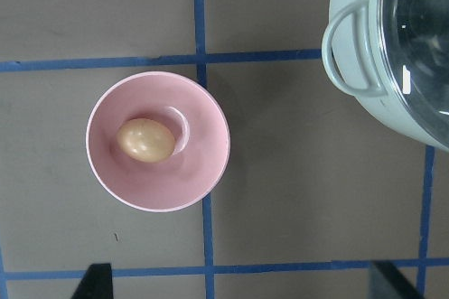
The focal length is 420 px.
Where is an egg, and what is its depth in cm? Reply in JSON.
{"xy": [144, 138], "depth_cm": 40.6}
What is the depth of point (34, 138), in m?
0.445
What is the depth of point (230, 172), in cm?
44.9
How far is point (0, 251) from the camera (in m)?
0.471
